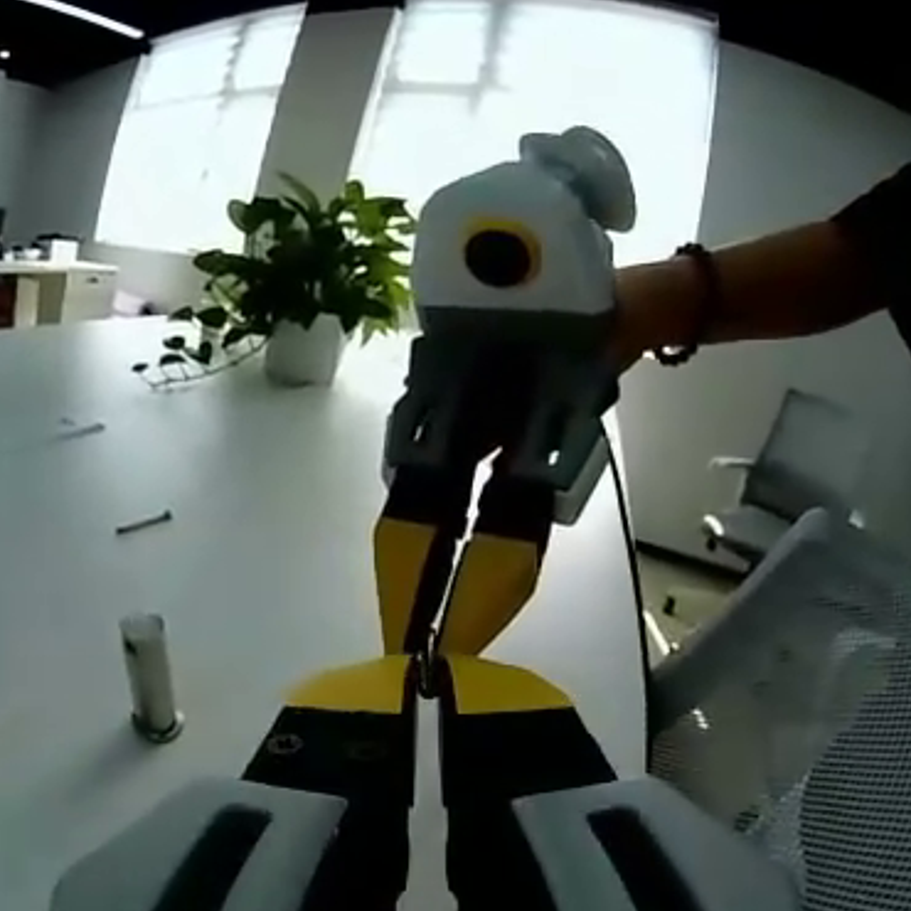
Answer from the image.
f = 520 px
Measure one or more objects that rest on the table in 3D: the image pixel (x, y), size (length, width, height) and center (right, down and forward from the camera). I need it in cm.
1. metal cylinder: [156, 715], [2.0, 1.3, 6.4], [-12.7, 10.1, 17.9] cm

